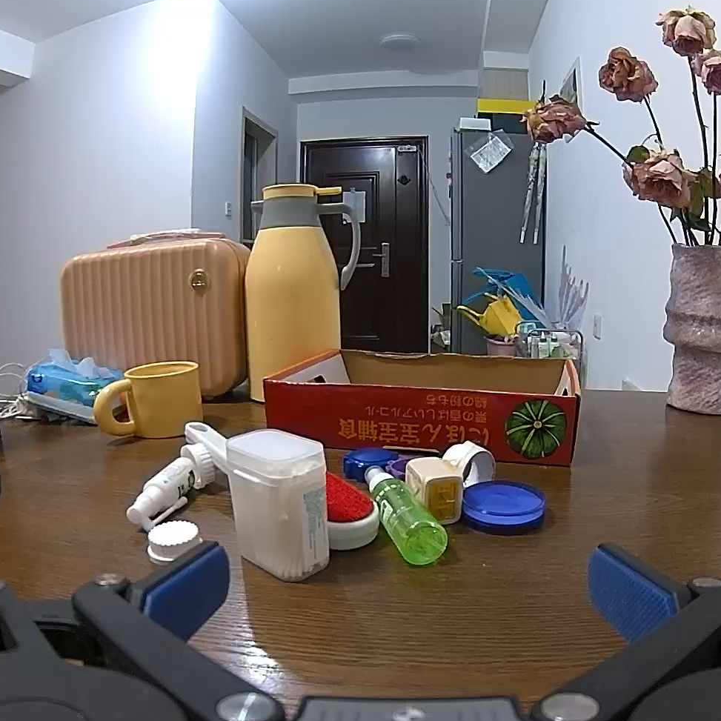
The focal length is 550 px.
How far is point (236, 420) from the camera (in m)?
0.703
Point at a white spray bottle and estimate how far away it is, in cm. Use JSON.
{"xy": [169, 487], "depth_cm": 42.8}
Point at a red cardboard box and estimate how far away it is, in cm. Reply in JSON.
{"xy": [424, 424], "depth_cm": 55.8}
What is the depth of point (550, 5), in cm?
245.9
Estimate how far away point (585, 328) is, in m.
2.282
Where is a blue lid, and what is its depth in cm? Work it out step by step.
Location: (504, 505)
Edge pixels: (462, 507), (546, 510)
Apparent size = sqrt((546 - 462)^2 + (510 - 507)^2) = 84 px
True size: about 6.5 cm
Depth = focal length * true size / apparent size = 550 * 6.5 / 84 = 42.6 cm
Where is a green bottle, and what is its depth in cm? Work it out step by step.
Location: (410, 520)
Edge pixels: (384, 530), (419, 500)
Apparent size = sqrt((419 - 384)^2 + (530 - 500)^2) = 46 px
True size: about 3.2 cm
Depth = focal length * true size / apparent size = 550 * 3.2 / 46 = 38.3 cm
